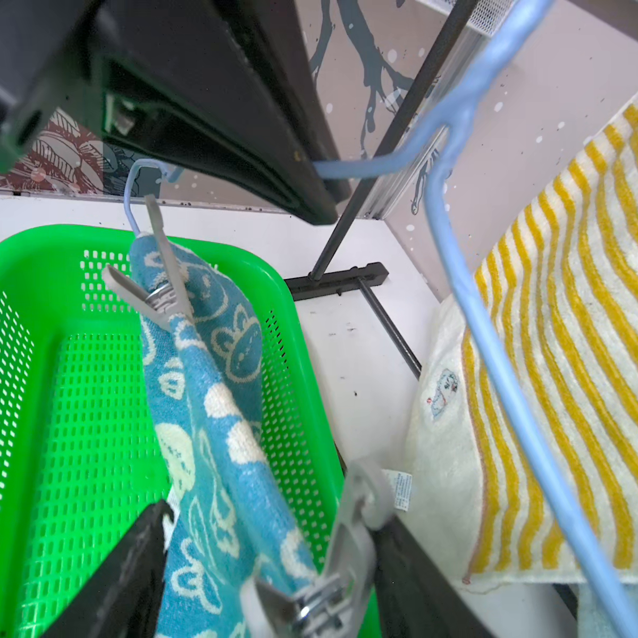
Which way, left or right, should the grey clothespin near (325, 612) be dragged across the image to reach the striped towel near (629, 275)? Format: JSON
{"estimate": "right"}
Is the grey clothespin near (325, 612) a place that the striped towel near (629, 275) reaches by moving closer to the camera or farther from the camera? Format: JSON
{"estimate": "closer"}
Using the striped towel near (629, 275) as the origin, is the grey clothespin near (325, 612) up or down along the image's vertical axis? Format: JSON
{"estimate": "down"}
